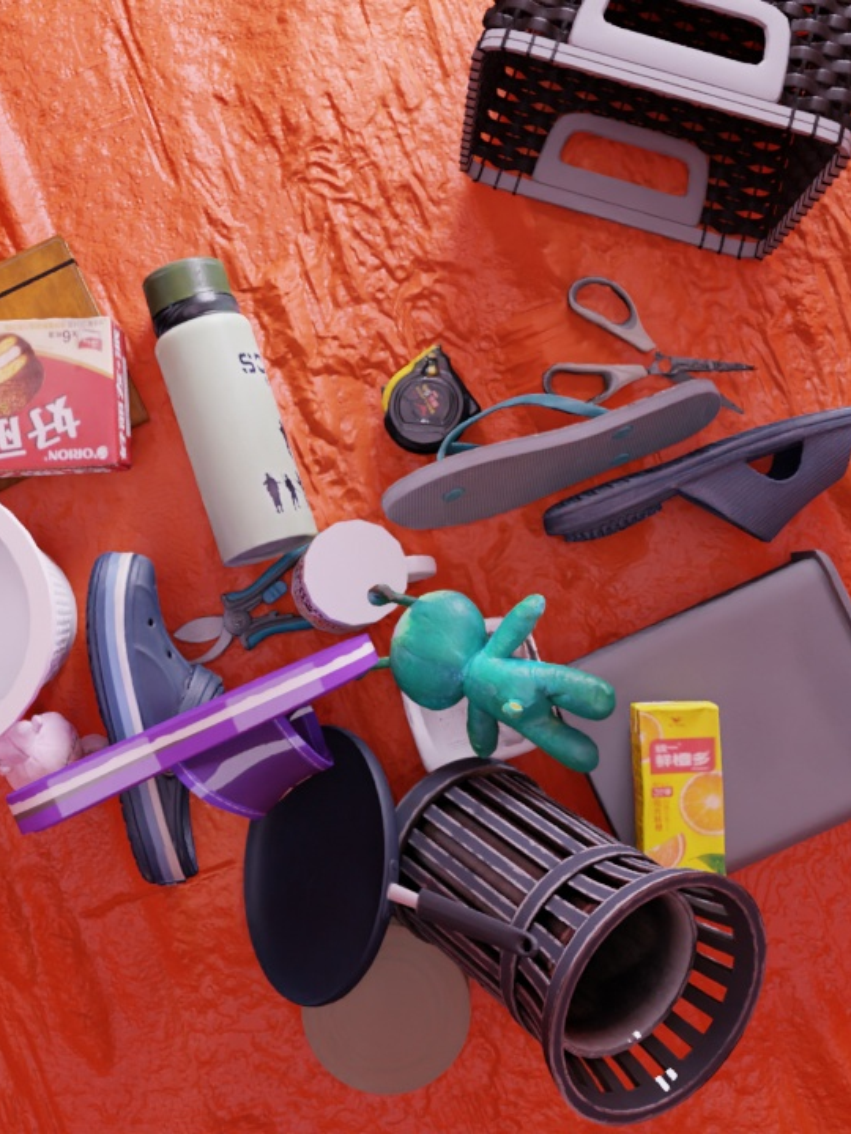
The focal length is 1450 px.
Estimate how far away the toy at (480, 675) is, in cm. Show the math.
Opposite edges: (376, 664), (615, 701)
Actual span across the line of sight ~ 16.4 cm
Span in the image = sqrt((615 - 376)**2 + (701 - 664)**2) = 242 px
Distance from the camera = focal length * actual span / span in the image = 1450 * 16.4 / 242 = 98.3 cm
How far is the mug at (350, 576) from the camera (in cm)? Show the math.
Opposite edges: (304, 618), (396, 538)
Actual span across the line of sight ~ 9.0 cm
Span in the image = sqrt((396 - 304)**2 + (618 - 538)**2) = 122 px
Distance from the camera = focal length * actual span / span in the image = 1450 * 9.0 / 122 = 107.0 cm
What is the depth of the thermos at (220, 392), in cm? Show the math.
Opposite edges: (175, 260), (273, 558)
Actual span across the line of sight ~ 23.8 cm
Span in the image = sqrt((273 - 175)**2 + (558 - 260)**2) = 314 px
Distance from the camera = focal length * actual span / span in the image = 1450 * 23.8 / 314 = 109.9 cm
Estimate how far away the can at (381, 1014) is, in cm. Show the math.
Opposite edges: (332, 1076), (453, 962)
Actual span across the line of sight ~ 12.5 cm
Span in the image = sqrt((453 - 332)**2 + (1076 - 962)**2) = 166 px
Distance from the camera = focal length * actual span / span in the image = 1450 * 12.5 / 166 = 109.2 cm
